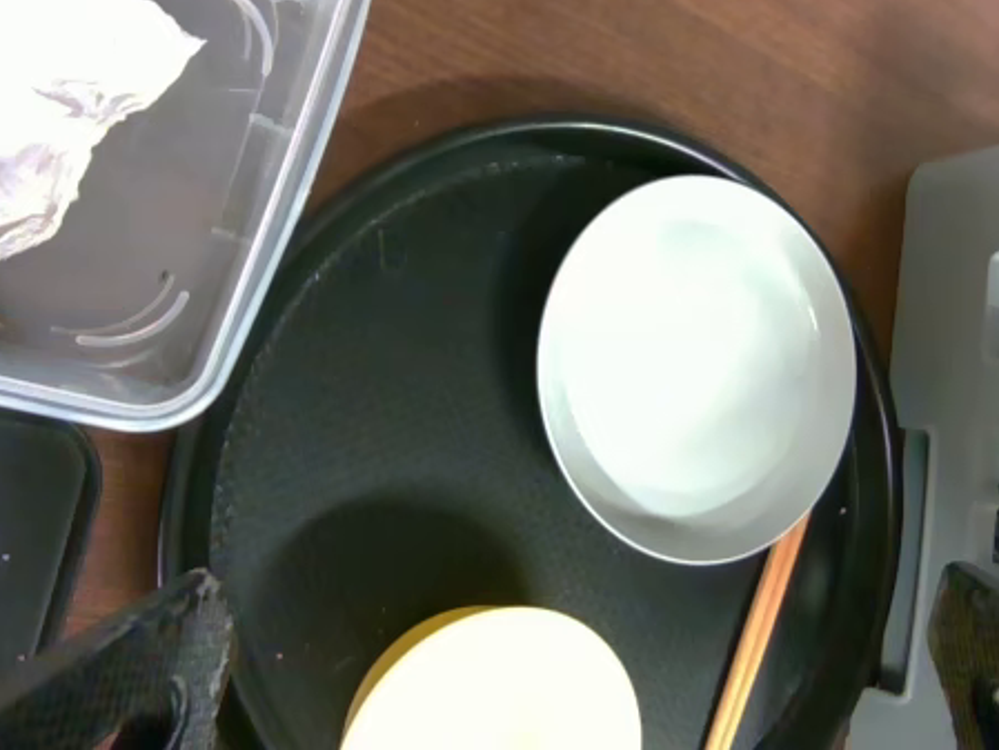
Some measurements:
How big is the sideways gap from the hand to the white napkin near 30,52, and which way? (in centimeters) 17 centimeters left, roughly.
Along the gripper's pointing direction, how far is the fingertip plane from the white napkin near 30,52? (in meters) That'd be 0.17 meters.
